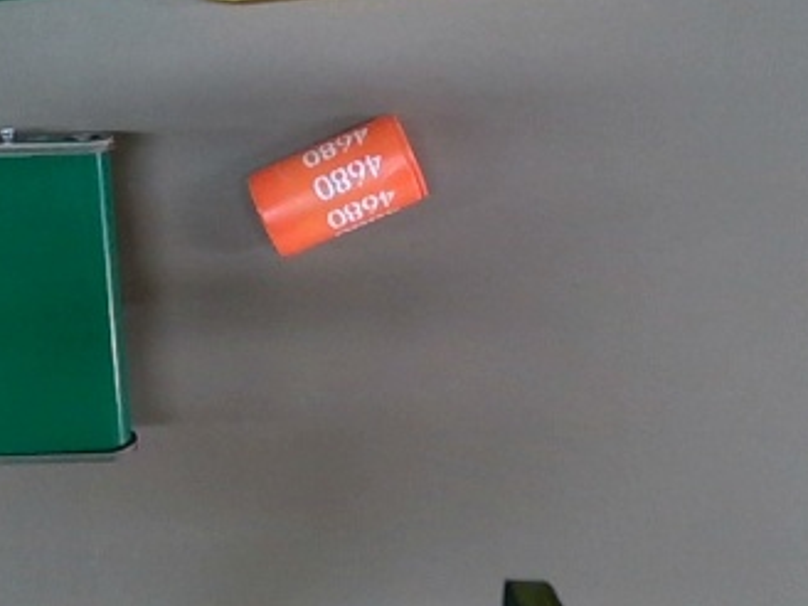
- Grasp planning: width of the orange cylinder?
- around 4.5 centimeters
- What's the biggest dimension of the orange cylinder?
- around 7.8 centimeters
